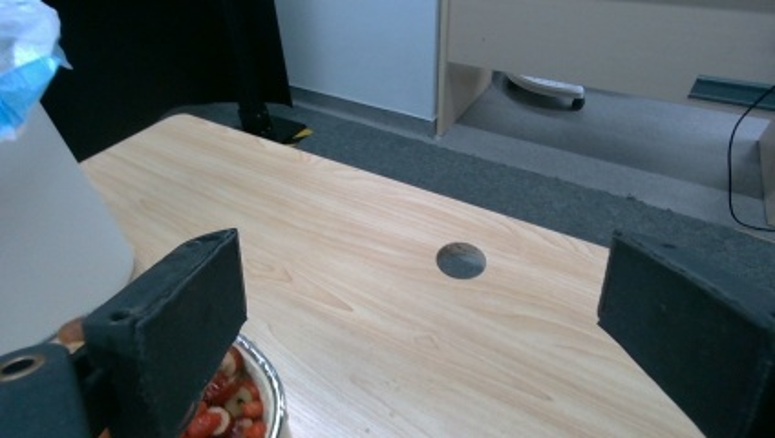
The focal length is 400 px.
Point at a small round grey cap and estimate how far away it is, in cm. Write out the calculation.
Location: (461, 261)
Edges: (435, 260), (485, 260)
Size in the image = 485 - 435 = 50 px
True size ≈ 4.9 cm
Distance = focal length · true size / size in the image = 400 · 4.9 / 50 = 39.2 cm
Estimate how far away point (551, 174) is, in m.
1.466
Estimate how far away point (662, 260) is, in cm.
7.5
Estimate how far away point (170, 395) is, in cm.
6.4
